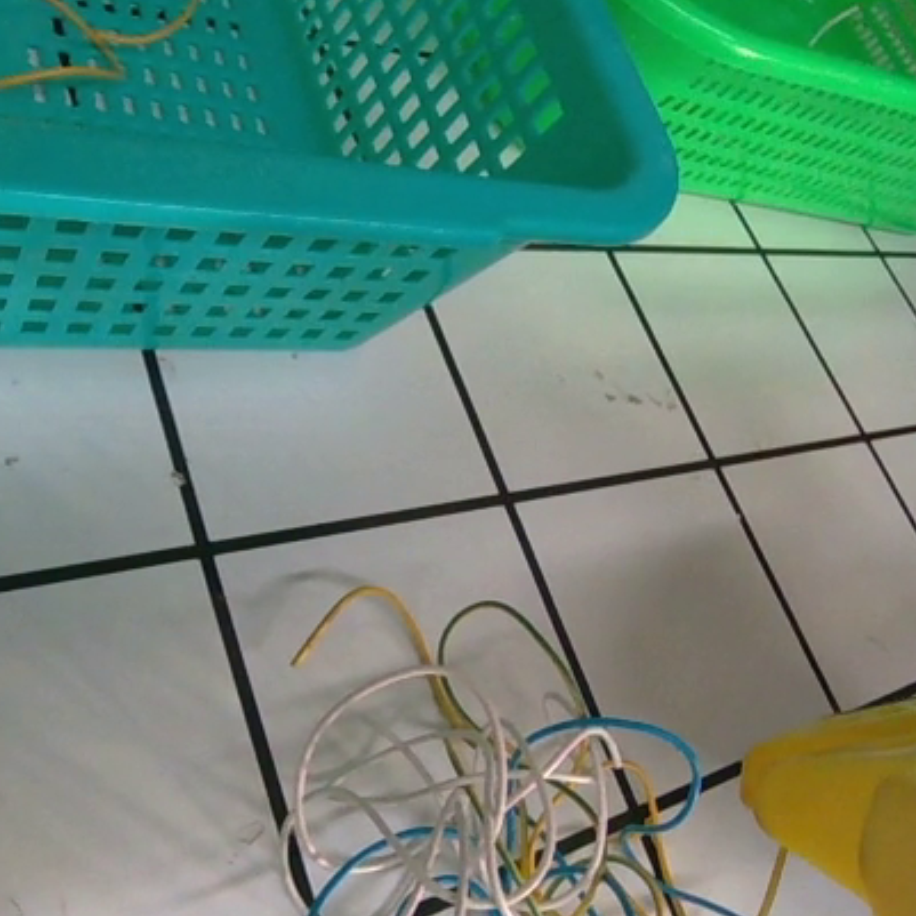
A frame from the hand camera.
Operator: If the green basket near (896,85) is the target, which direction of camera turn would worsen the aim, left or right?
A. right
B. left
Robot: B.
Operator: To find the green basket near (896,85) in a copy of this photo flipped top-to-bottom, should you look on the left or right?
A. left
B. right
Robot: B.
